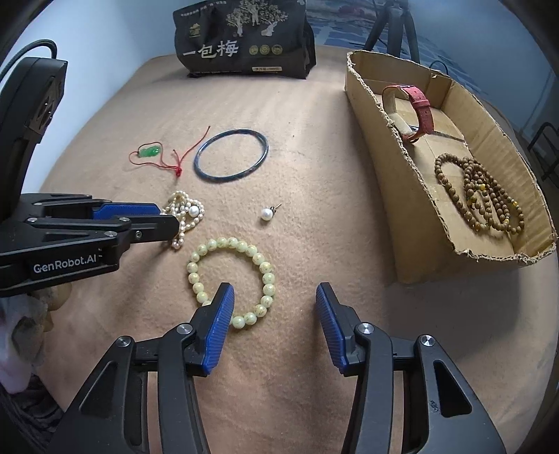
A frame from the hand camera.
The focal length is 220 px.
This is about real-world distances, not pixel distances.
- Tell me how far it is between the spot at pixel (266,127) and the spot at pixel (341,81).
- 15.6 cm
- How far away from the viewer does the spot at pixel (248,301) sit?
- 12.9 cm
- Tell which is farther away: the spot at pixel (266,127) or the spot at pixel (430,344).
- The spot at pixel (266,127)
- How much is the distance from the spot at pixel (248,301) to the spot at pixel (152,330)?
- 7.6 cm
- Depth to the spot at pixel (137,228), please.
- 11.2 cm
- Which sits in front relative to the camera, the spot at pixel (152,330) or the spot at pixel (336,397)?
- The spot at pixel (336,397)
